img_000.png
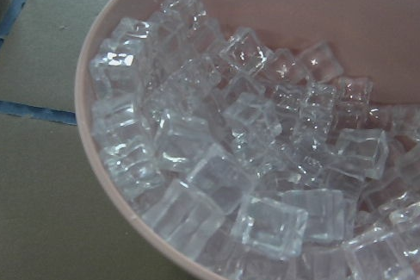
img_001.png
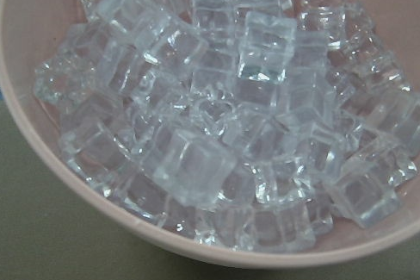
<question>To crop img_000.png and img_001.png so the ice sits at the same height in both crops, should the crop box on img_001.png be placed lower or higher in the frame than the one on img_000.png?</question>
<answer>higher</answer>
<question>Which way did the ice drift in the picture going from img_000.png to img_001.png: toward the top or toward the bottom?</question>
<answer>toward the top</answer>
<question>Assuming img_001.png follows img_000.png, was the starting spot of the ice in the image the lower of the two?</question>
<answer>yes</answer>
